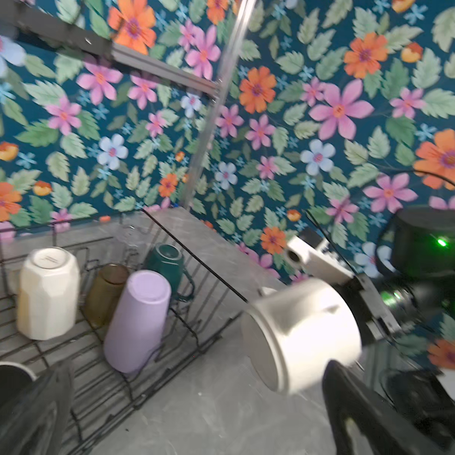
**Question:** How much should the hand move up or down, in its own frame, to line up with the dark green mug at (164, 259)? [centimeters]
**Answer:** down by 15.0 cm

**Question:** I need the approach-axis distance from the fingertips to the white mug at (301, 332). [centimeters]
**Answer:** about 9.1 cm

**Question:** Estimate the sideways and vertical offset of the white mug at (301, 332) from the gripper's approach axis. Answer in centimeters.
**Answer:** right by 8.7 cm; down by 7.9 cm

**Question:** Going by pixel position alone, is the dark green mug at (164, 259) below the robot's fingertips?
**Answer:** no

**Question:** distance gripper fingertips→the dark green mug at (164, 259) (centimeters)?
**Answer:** about 34.8 cm

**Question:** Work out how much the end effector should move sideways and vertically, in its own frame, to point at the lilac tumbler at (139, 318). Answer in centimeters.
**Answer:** left by 7.6 cm; down by 15.9 cm

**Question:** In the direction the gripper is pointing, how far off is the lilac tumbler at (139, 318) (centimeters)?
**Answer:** about 19.1 cm

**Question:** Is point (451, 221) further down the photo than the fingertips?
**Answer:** no

